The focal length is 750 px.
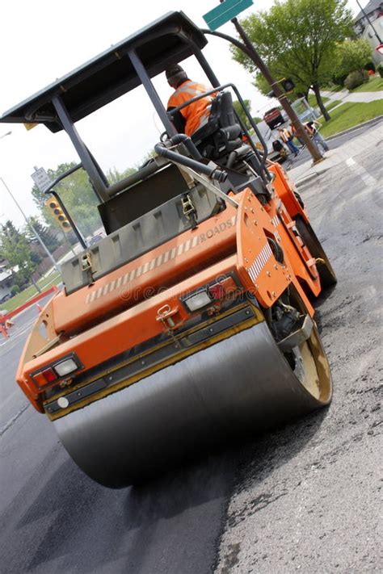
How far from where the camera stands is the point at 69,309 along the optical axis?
5.28 meters

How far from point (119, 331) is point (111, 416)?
0.55m

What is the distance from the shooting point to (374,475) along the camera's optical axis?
381 centimetres

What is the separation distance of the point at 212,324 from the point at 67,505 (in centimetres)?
239

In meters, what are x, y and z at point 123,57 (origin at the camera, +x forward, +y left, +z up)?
(5.80, 0.53, 1.78)

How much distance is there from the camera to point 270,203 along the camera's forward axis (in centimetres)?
634

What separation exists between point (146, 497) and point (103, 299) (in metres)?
1.44

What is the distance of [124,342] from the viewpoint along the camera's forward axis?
15.3 feet

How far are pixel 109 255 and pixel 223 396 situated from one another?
59.6 inches

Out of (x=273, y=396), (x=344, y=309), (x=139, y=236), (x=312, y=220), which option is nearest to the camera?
(x=273, y=396)

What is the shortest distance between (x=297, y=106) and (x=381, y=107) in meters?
6.62

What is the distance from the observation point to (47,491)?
6.68 metres

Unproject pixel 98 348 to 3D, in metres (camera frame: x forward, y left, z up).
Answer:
(4.72, 0.58, -0.39)

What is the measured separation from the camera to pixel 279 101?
2069 cm

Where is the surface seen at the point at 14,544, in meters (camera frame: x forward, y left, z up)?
(5.79, 1.37, -2.00)

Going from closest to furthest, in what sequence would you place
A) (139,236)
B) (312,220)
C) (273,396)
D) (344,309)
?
(273,396) < (139,236) < (344,309) < (312,220)

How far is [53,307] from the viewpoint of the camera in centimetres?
545

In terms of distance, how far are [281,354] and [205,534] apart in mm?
1120

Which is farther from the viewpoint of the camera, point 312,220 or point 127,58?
point 312,220

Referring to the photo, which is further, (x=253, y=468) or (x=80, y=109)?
(x=80, y=109)

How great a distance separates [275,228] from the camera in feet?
19.4

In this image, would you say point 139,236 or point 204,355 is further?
point 139,236

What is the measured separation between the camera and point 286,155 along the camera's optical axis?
27.1m
